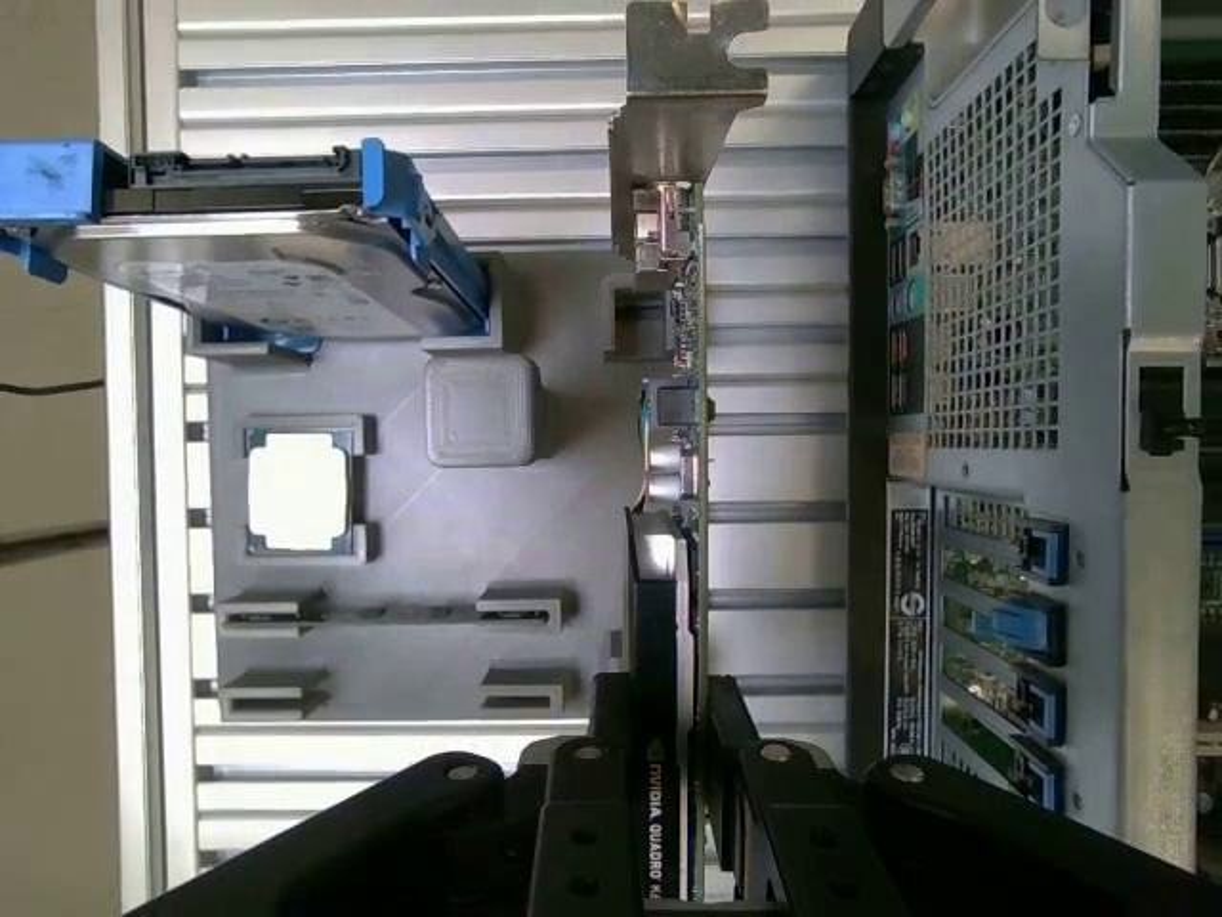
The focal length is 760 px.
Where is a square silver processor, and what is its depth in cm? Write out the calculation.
Pixel: (302, 516)
Edge pixels: (306, 417), (306, 560)
Span in the image = 560 - 417 = 143 px
Actual span: about 6.2 cm
Distance = focal length * actual span / span in the image = 760 * 6.2 / 143 = 33.0 cm
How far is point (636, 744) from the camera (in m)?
0.139
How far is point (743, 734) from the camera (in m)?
0.126
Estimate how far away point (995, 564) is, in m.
0.260
